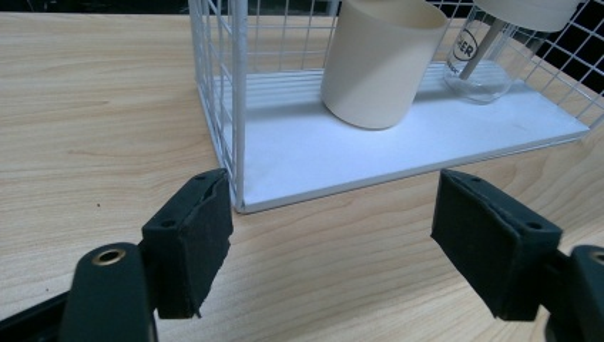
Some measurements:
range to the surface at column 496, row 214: 0.074 m
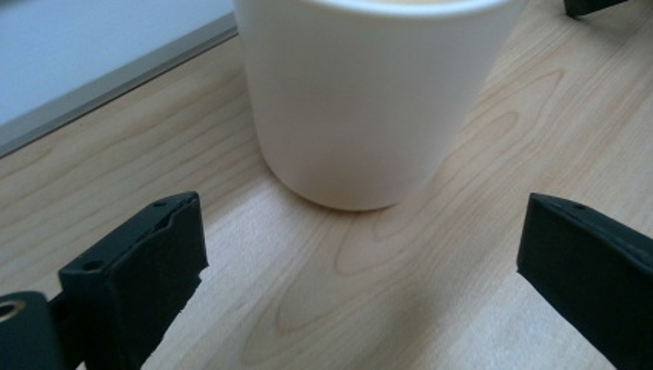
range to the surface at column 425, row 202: 0.146 m
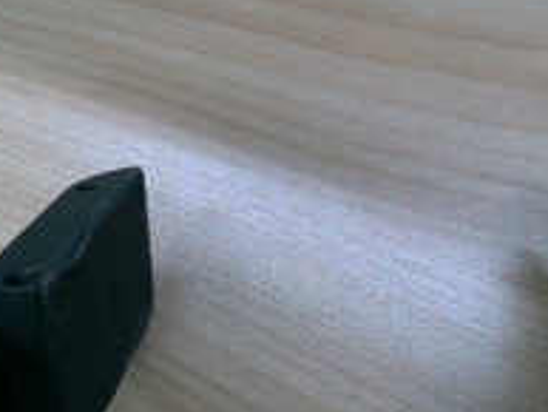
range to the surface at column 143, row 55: 0.130 m
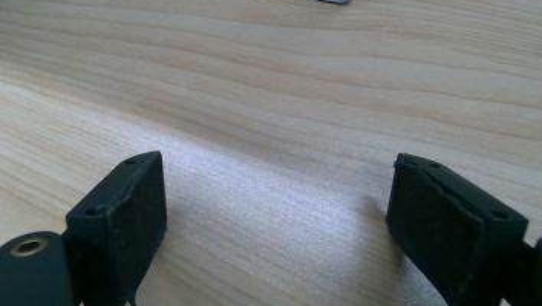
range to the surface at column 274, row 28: 0.149 m
